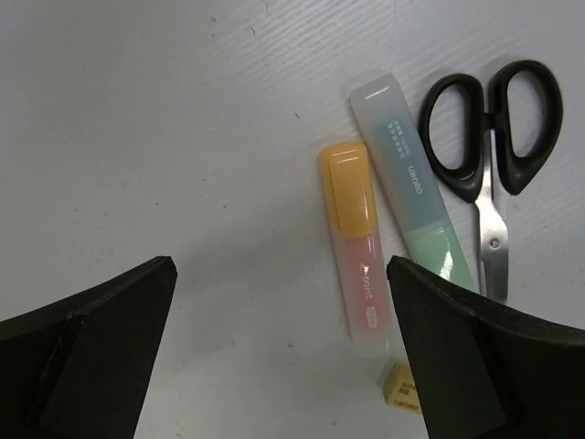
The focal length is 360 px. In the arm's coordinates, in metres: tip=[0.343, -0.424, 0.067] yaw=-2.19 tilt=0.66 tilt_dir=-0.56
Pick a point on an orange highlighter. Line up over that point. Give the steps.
Orange highlighter: at (344, 164)
Spot straight below the gripper: (288, 235)
Error right in the picture ≈ 0.027 m
Error up in the picture ≈ 0.039 m
Picture right, in the arm's axes = (cos(yaw), sin(yaw)) = (cos(-2.19), sin(-2.19)) = (-0.580, -0.814)
Picture up, in the arm's axes = (-sin(yaw), cos(yaw)) = (0.814, -0.580)
Move = error right * picture right + error up * picture up = 0.027 * (-0.580, -0.814) + 0.039 * (0.814, -0.580) = (0.016, -0.045) m
Target = tip + move = (0.343, -0.424) + (0.016, -0.045) = (0.359, -0.469) m
Distance to move = sqrt(0.016^2 + (-0.045)^2) = 0.048 m
Lined up already (within 0.02 m)? 0.048 >= 0.02, so no
